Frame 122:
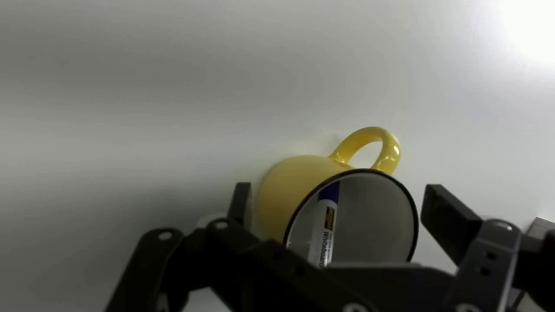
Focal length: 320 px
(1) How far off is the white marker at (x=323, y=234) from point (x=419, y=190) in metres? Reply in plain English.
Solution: approx 0.158 m
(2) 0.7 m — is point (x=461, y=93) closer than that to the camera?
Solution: Yep
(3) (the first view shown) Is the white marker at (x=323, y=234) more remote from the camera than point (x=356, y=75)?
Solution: Nope
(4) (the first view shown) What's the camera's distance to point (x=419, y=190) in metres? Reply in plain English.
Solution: Somewhere near 0.324 m.
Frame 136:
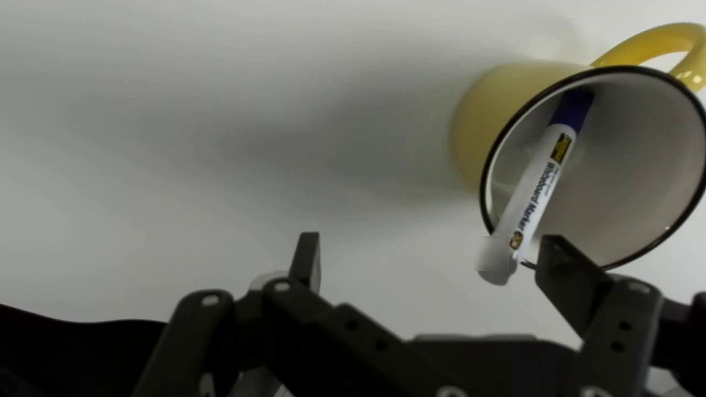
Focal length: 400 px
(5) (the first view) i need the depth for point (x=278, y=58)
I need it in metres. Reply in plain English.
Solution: I'd estimate 0.248 m.
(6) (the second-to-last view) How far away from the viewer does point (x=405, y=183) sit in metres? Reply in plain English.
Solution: About 0.317 m from the camera.
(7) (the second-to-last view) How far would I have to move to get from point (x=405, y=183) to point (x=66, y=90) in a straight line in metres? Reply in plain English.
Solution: Close to 0.294 m.
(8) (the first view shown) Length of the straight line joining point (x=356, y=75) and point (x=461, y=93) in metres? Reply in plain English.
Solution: 0.122 m or so.
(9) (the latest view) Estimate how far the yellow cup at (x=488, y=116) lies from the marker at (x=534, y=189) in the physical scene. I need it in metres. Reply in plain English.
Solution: Straight line: 0.046 m.
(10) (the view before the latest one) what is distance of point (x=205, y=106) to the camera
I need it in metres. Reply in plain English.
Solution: It's 0.237 m away.
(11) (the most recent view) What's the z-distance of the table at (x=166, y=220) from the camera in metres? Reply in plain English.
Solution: Its depth is about 0.281 m.
